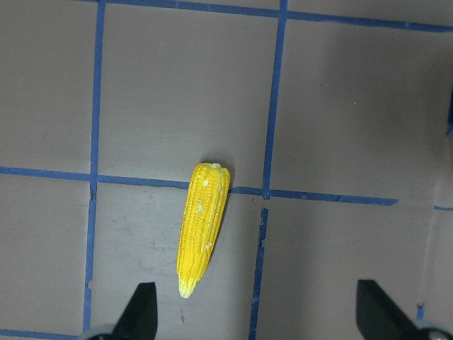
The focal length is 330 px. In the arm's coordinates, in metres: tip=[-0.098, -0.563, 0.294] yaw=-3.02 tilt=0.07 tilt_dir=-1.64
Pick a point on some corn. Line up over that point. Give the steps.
Corn: at (209, 182)
Spot straight below the gripper: (236, 202)
Gap right in the picture ≈ -0.034 m
Gap up in the picture ≈ 0.033 m
Picture right, in the arm's axes = (cos(yaw), sin(yaw)) = (cos(-3.02), sin(-3.02)) = (-0.993, -0.121)
Picture up, in the arm's axes = (-sin(yaw), cos(yaw)) = (0.121, -0.993)
Move = gap right * picture right + gap up * picture up = -0.034 * (-0.993, -0.121) + 0.033 * (0.121, -0.993) = (0.038, -0.029) m
Goal = tip + move = (-0.098, -0.563) + (0.038, -0.029) = (-0.060, -0.592) m
Length of the move = sqrt(0.038^2 + (-0.029)^2) = 0.048 m
Lined up to begin with (within 0.02 m)? 0.048 >= 0.02, so no
